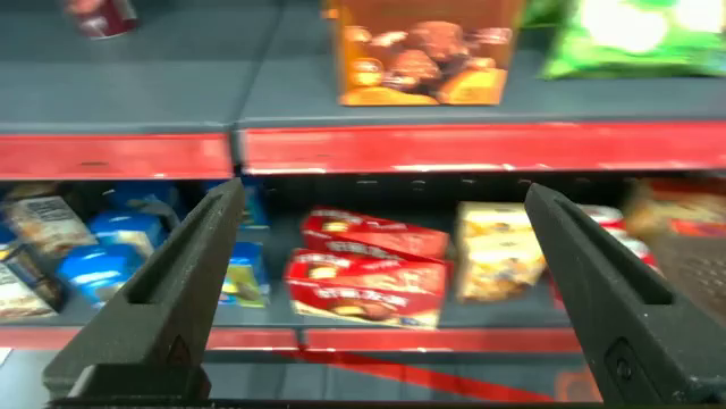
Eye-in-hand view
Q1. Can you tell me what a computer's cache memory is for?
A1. Cache memory keeps frequently used data close to the processor so it can be accessed faster.

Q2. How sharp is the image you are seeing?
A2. Somewhat blurry overall.

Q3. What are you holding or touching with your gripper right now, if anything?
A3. Your gripper is open and doesn't appear to be holding anything.

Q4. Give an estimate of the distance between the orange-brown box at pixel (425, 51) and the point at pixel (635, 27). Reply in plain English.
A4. My estimate is 206 mm.

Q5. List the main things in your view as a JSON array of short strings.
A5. ["gripper fingers", "dark shelves with red edges", "red packages", "blue packages", "yellow package", "orange-brown box", "green packaging"]

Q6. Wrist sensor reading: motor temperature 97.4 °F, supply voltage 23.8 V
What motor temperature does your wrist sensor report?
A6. Your wrist sensor reports a motor temperature of 97.4 °F.

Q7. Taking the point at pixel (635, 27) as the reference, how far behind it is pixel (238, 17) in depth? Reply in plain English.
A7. About 85 mm.

